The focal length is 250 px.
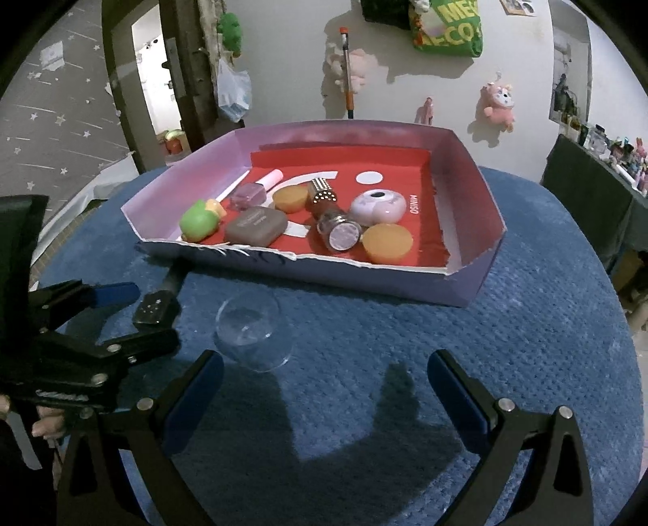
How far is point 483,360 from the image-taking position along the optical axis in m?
0.13

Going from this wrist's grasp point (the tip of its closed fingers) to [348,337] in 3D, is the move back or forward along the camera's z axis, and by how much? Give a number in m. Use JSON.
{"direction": "forward", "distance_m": 0.021}

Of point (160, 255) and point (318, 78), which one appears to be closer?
point (160, 255)

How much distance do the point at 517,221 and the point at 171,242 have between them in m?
0.35

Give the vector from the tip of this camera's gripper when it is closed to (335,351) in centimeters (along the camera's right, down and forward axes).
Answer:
(0.6, 0.6, 1.6)

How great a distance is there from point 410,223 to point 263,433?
0.671ft

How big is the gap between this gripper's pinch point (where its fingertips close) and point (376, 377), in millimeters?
33

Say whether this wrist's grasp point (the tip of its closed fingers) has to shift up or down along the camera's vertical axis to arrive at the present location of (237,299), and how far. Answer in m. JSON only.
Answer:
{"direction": "up", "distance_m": 0.025}

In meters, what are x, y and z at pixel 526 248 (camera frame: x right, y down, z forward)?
(0.202, -0.032, 0.187)

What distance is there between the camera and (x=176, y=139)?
3.33 meters

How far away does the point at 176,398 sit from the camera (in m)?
0.07

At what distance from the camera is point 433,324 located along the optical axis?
149mm

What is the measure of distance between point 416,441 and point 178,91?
3.113ft

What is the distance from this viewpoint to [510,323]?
13.8cm

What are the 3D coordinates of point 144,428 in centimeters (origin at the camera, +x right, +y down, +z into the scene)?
(-5.3, 4.3, 4.8)

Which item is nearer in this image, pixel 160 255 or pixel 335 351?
pixel 335 351

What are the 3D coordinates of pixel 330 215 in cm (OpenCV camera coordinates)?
(0.5, -5.1, 19.2)

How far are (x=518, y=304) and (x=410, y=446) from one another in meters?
0.13

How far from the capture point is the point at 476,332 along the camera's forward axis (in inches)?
5.50

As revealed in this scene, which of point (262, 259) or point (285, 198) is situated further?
point (285, 198)

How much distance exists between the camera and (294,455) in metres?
0.10

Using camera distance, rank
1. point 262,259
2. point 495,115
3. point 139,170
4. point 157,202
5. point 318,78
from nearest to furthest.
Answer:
point 262,259 → point 157,202 → point 495,115 → point 318,78 → point 139,170

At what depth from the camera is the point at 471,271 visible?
124 mm

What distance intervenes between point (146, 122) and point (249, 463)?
2648 millimetres

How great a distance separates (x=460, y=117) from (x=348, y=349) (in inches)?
52.69

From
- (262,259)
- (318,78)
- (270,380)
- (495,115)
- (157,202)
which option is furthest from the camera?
(318,78)

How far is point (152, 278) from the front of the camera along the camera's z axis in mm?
208
